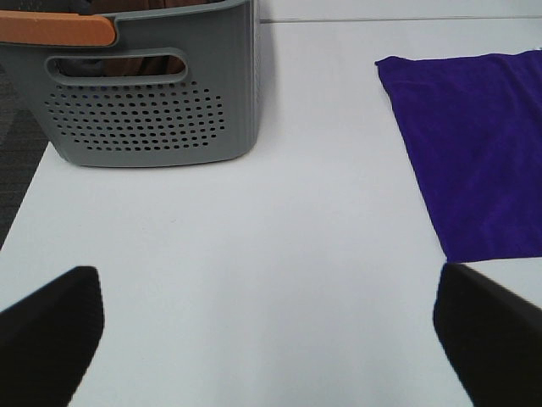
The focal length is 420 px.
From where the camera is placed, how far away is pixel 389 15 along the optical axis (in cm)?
68.5

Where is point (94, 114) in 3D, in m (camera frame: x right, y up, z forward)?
(-0.167, 0.067, 0.400)

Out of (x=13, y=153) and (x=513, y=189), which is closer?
(x=513, y=189)

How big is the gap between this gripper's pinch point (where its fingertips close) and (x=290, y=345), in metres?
0.25

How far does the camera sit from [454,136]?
1.645 ft

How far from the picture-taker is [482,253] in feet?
1.31

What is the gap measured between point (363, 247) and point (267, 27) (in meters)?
0.42

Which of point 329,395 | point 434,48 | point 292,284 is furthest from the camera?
point 434,48

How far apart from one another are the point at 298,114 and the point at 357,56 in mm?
155

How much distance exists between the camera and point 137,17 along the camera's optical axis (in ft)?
1.04

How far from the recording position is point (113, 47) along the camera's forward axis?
337 millimetres

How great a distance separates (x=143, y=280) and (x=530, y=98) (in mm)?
511

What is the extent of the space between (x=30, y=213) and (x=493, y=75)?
595 millimetres

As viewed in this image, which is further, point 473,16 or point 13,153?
point 13,153

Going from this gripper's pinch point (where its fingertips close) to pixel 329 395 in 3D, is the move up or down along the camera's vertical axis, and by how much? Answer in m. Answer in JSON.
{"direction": "down", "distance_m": 0.130}

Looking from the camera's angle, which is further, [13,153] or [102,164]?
[13,153]

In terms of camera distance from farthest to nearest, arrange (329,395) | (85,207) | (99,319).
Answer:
(85,207), (329,395), (99,319)

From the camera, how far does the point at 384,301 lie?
37.2 cm

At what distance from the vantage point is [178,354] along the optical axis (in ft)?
1.13

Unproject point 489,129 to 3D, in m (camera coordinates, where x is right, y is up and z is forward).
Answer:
(0.265, 0.067, 0.508)

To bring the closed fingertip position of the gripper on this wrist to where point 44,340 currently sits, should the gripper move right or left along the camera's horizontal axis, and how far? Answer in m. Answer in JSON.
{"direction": "left", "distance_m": 0.049}

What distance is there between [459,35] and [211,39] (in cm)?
46.1

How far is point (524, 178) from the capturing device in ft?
1.50

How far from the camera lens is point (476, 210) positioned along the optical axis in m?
0.43

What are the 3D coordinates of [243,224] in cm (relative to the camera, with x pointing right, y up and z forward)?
(-2.7, -4.0, 42.7)

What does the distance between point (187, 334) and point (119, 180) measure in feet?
0.65

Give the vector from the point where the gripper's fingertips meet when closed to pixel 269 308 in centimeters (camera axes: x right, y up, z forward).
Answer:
(0.0, -7.7, 24.8)
